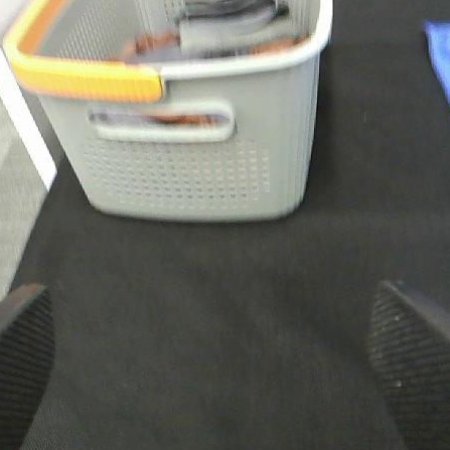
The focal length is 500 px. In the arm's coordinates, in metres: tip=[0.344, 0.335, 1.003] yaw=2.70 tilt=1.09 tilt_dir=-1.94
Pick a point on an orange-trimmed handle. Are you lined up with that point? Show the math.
Orange-trimmed handle: pixel (83, 70)
Spot straight below the gripper: below the picture
Error right in the picture ≈ -0.104 m
Error up in the picture ≈ 0.251 m
Picture right, in the arm's axes = (cos(yaw), sin(yaw)) = (cos(2.70), sin(2.70)) = (-0.904, 0.427)
Picture up, in the arm's axes = (-sin(yaw), cos(yaw)) = (-0.427, -0.904)
Move = error right * picture right + error up * picture up = -0.104 * (-0.904, 0.427) + 0.251 * (-0.427, -0.904) = (-0.013, -0.271) m
Goal = tip + move = (0.344, 0.335) + (-0.013, -0.271) = (0.331, 0.064) m
Length of the move = sqrt((-0.013)^2 + (-0.271)^2) = 0.271 m
Lined up (within 0.02 m)? 0.271 >= 0.02, so no
